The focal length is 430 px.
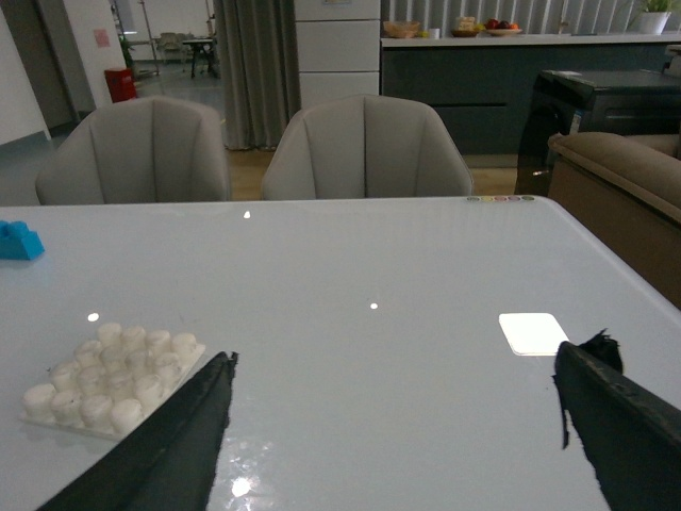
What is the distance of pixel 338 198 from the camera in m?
0.967

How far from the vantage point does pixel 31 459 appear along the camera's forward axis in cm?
36.8

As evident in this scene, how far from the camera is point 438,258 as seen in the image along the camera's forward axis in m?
0.677

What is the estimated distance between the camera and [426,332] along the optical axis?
1.693 ft

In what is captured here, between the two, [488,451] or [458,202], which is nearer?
[488,451]

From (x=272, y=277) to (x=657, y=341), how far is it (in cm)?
50.0

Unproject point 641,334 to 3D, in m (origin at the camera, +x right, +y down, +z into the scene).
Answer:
(0.362, 0.090, 0.507)

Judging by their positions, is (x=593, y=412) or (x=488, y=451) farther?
(x=488, y=451)

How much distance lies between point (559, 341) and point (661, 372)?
102 mm

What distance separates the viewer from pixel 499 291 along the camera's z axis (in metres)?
0.592

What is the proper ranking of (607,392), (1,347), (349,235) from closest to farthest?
(607,392) → (1,347) → (349,235)

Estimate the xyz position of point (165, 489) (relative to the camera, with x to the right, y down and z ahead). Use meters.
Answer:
(-0.029, 0.038, 0.070)

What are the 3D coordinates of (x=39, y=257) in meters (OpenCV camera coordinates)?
(-0.499, -0.006, 0.696)

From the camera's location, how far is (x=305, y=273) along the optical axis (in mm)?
643

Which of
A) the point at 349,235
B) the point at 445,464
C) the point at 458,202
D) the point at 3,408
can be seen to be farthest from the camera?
the point at 458,202

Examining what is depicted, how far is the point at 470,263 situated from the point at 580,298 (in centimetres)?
15.8

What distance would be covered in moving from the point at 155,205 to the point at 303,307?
492mm

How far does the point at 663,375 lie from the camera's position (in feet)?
1.468

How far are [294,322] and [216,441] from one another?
17.87 inches

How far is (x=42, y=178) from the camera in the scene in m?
1.010

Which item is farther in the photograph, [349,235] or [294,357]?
[349,235]

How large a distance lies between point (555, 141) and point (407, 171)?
2.857 ft

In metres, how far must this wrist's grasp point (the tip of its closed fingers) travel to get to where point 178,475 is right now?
0.048

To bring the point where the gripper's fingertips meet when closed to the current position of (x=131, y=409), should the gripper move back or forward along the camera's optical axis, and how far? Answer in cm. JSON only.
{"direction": "forward", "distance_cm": 27.7}

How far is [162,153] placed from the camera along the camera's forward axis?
1.017m

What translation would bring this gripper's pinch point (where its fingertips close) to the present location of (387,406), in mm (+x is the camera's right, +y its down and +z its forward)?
(38, 121, 318)

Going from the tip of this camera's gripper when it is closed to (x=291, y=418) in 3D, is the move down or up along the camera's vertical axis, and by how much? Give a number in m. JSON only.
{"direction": "down", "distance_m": 0.129}
